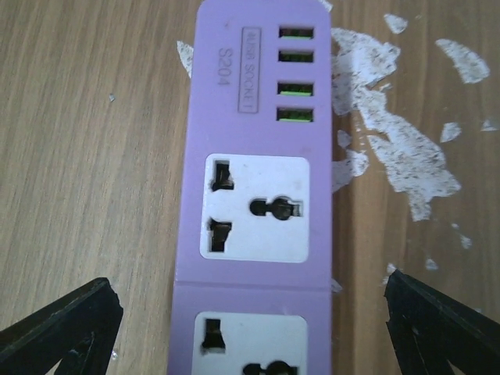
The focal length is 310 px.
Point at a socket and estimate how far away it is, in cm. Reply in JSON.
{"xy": [255, 195], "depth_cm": 9.8}
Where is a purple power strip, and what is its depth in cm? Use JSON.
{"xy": [252, 294], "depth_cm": 9.2}
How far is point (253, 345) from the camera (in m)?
0.090
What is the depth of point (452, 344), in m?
0.064
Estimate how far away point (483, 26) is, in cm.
14.2
